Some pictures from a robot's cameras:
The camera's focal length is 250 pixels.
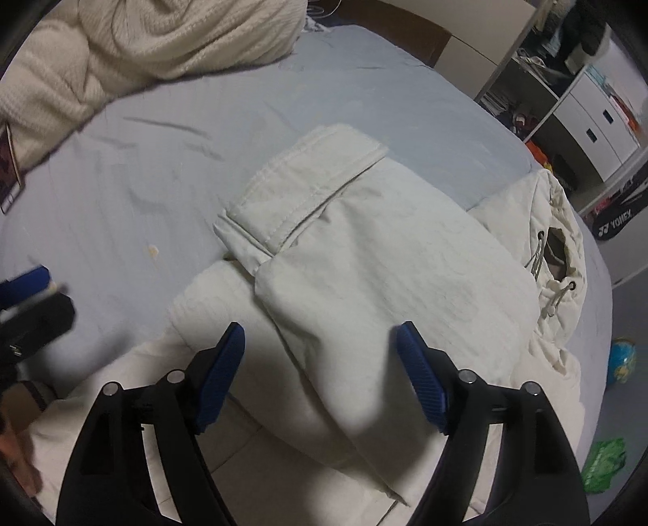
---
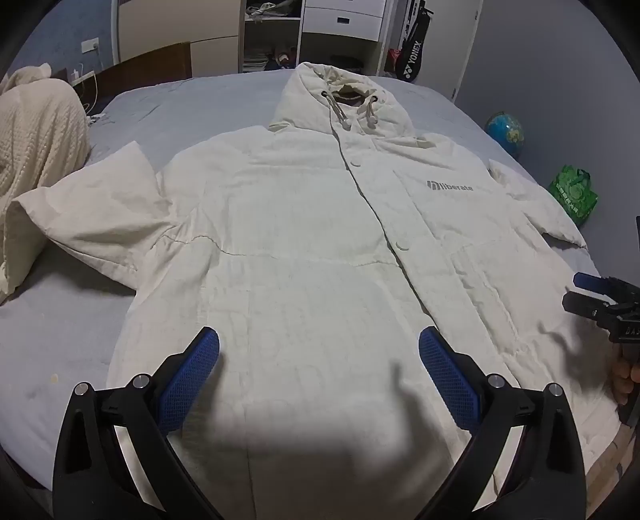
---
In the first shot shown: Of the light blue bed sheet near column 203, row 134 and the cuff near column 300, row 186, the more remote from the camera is the light blue bed sheet.
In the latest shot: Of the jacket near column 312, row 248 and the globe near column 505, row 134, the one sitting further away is the globe.
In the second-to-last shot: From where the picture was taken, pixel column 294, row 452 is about 129 mm away.
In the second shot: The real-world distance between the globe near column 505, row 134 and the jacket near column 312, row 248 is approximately 1615 mm.
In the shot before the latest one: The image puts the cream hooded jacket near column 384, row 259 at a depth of 119 mm.
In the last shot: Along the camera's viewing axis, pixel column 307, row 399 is 128 mm out.
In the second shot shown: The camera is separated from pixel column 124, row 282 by 172 mm.
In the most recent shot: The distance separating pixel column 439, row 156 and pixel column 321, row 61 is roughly 1794 mm.
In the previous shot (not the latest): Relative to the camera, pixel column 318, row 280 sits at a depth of 118 mm.
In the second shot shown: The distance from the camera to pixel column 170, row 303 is 147 mm.
